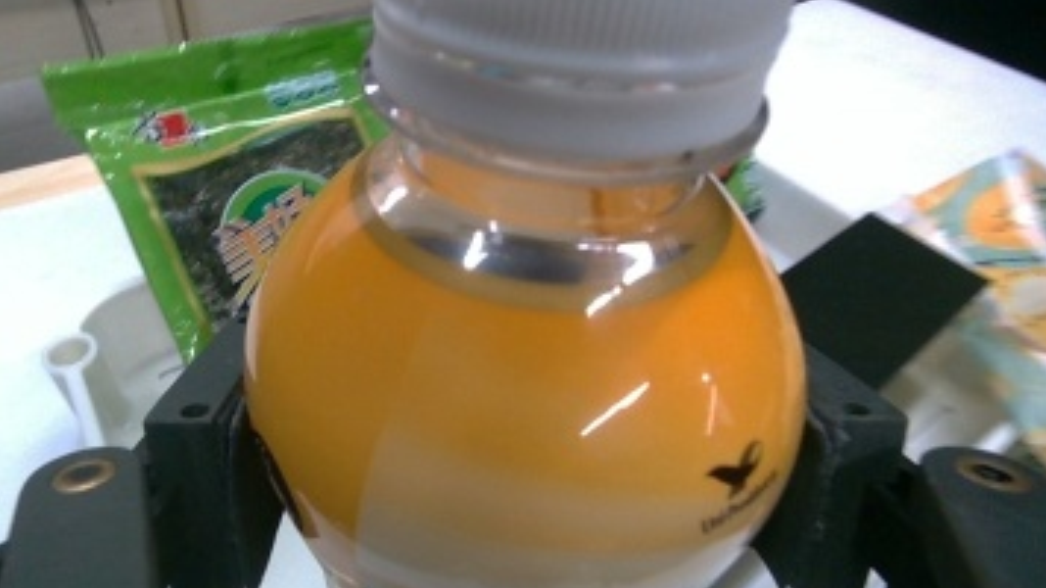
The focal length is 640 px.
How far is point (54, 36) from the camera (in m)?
1.176
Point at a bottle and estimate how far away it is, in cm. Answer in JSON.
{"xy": [524, 363], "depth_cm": 5.9}
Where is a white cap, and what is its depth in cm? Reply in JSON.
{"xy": [577, 54], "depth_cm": 4.7}
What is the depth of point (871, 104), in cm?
45.4
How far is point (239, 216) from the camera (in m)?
0.226
